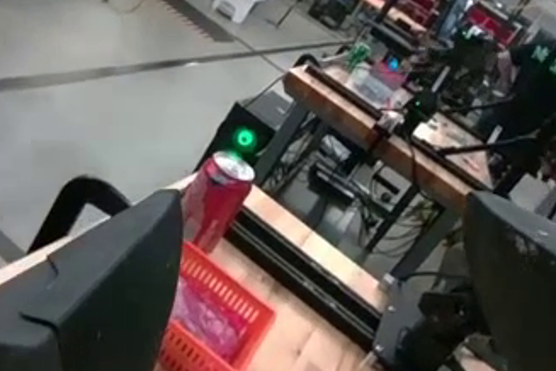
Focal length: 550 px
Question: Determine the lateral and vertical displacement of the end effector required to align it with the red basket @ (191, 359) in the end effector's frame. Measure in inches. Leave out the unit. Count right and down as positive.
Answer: [-3.5, 12.3]

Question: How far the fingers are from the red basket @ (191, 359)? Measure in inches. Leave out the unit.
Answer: 17.2

